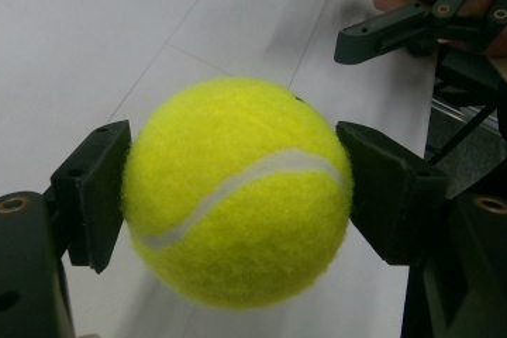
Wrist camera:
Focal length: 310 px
How wide does the hand have to open to take the tennis ball?
1: 14.3 centimetres 2: 6.6 centimetres 3: 3.0 centimetres

2

What distance is the tennis ball from the camera at?
1: 14.0 centimetres 2: 7.4 centimetres

2

